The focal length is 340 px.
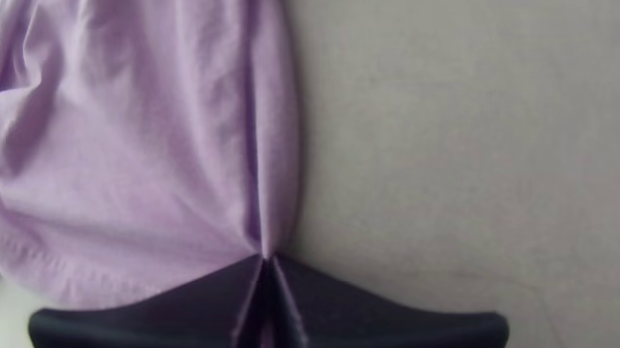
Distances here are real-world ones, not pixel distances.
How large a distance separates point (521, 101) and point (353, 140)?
2.39 inches

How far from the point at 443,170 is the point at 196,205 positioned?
84 millimetres

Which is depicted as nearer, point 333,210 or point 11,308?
point 333,210

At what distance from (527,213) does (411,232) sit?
42 millimetres

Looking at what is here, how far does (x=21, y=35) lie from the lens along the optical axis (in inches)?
5.48

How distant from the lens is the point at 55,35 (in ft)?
0.43

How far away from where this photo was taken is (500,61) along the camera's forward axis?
0.324 feet

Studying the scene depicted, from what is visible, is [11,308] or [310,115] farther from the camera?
[11,308]

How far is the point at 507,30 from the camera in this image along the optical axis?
0.321 feet

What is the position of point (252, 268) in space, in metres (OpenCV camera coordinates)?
(-0.015, 0.026, 0.089)

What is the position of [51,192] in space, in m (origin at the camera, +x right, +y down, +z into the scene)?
(-0.121, 0.009, 0.127)

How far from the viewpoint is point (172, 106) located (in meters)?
0.12

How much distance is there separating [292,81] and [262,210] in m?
0.04

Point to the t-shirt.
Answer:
[113,119]

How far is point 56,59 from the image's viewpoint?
13.1 cm

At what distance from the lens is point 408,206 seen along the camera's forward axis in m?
0.10

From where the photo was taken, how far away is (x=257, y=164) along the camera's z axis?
11.3cm
